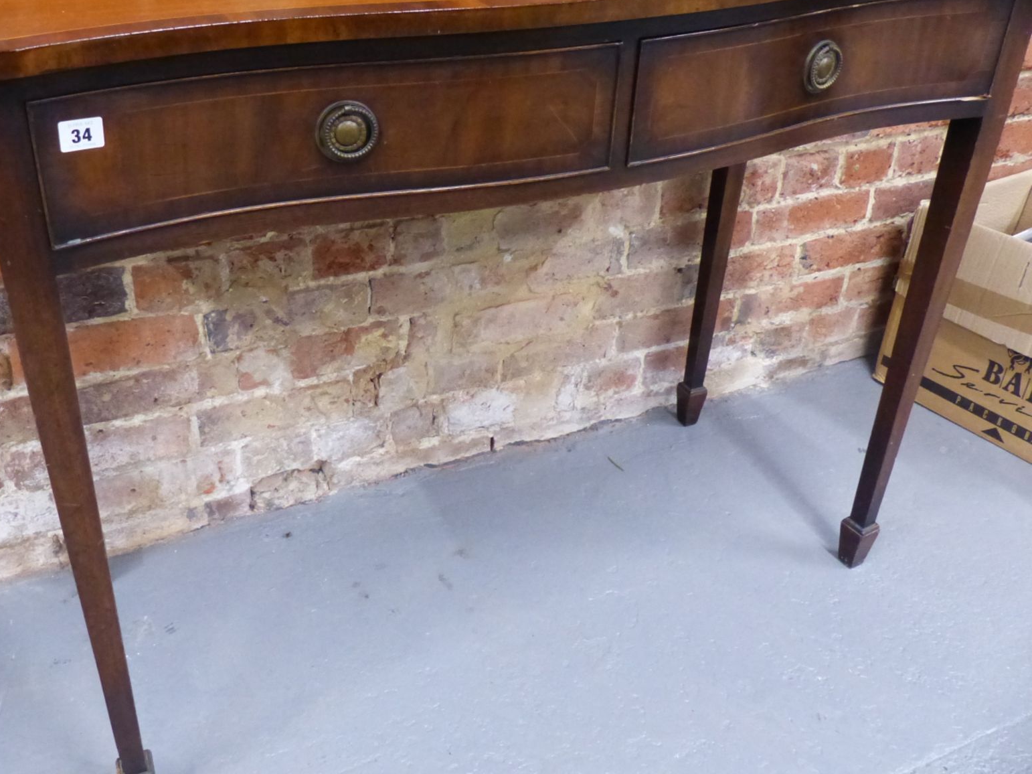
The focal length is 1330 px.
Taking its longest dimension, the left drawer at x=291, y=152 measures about 45.4 cm.
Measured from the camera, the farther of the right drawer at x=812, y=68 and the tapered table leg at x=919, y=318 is the tapered table leg.
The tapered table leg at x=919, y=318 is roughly 3.9 cm across.
